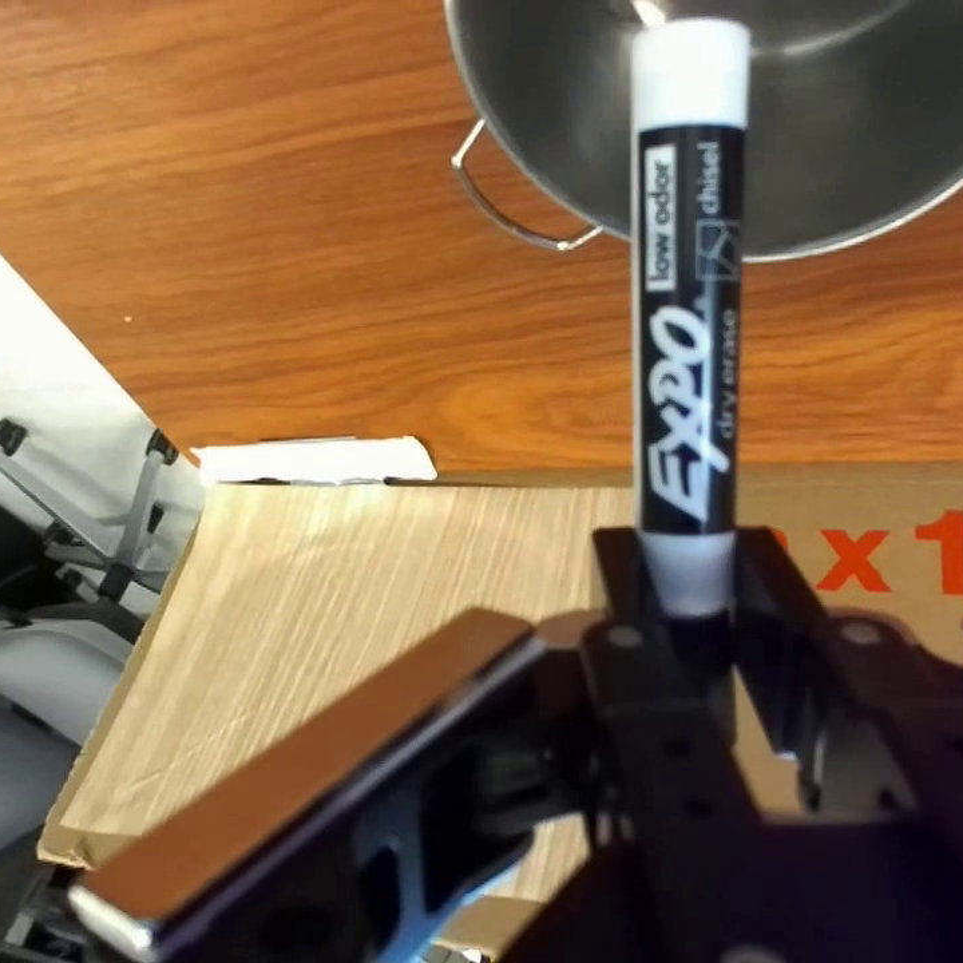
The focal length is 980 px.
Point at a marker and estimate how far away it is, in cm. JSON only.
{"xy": [690, 51], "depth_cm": 14.1}
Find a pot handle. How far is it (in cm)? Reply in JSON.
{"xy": [530, 236], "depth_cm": 27.5}
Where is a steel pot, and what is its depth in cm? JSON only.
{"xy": [904, 84], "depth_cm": 19.1}
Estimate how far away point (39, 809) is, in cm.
190.0
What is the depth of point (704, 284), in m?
0.148
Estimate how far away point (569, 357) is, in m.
0.326
